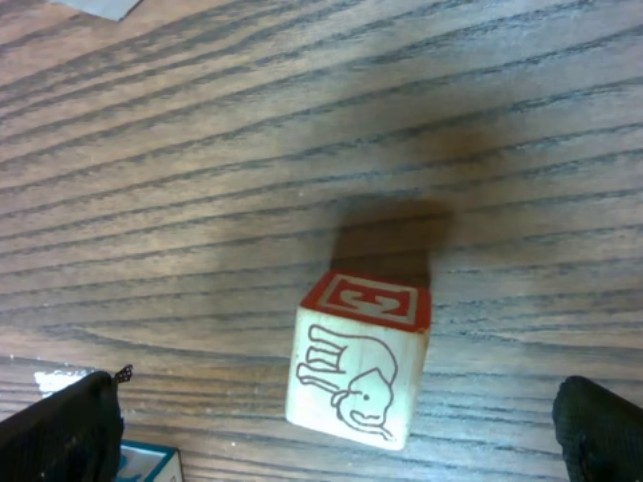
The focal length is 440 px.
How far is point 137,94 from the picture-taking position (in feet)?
0.416

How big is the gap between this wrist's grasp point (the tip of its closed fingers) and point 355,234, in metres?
0.044

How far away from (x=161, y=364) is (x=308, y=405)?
0.071m

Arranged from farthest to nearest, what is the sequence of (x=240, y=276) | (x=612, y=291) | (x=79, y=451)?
(x=240, y=276) > (x=612, y=291) > (x=79, y=451)

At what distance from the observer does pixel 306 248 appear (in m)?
0.125

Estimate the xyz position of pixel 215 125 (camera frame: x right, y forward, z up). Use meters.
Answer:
(-0.029, 0.123, 0.032)

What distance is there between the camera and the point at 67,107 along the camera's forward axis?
13.4 cm

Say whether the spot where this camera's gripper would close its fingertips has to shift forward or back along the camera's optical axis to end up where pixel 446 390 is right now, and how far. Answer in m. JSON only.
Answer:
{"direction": "forward", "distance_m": 0.030}

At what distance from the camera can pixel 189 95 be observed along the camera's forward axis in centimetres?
12.3

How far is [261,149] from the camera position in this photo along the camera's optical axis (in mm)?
121

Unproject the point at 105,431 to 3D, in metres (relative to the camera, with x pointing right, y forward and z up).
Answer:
(-0.045, 0.092, -0.040)

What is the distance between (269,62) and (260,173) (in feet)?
0.096

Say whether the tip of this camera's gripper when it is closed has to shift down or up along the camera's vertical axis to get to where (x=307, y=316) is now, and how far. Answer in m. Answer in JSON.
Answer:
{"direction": "up", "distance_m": 0.018}

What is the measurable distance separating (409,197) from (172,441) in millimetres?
122

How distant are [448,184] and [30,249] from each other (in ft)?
0.456

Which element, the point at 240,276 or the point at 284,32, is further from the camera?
the point at 240,276

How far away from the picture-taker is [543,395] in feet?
0.385

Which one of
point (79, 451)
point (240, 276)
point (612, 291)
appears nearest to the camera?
point (79, 451)

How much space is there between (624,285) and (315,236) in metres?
0.081

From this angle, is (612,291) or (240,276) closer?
(612,291)

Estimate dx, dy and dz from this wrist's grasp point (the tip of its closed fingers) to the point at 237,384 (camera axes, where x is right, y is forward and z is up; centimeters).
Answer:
(-3.3, 5.0, -1.3)

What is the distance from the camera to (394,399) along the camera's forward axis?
0.315 ft

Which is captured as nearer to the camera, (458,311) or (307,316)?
(307,316)

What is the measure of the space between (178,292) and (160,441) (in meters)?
0.061

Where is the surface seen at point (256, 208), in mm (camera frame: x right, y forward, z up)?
(-18, 126, 9)

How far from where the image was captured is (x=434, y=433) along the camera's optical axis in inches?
5.11

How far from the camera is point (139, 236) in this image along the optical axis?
0.457 ft
